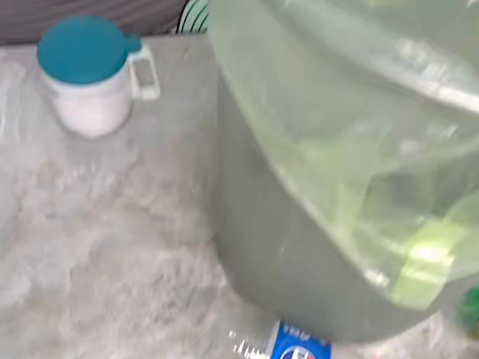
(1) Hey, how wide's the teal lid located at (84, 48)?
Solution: 3.6 inches
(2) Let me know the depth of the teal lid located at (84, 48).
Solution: 17.7 inches
